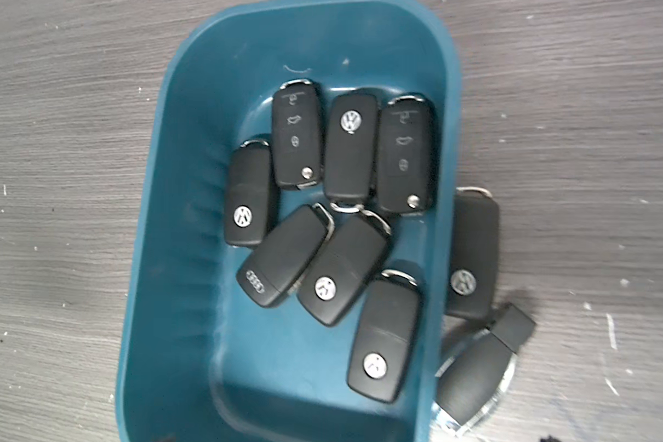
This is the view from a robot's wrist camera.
<question>If this photo were mirrored horizontally, would the black VW key located at (296, 101) appear to the left or right of the chrome-rimmed car key located at (401, 171)?</question>
<answer>right</answer>
<question>If x runs from the photo's left edge rightward, is the black VW key located at (296, 101)'s x minus the chrome-rimmed car key located at (401, 171)'s x positive?</question>
<answer>no</answer>
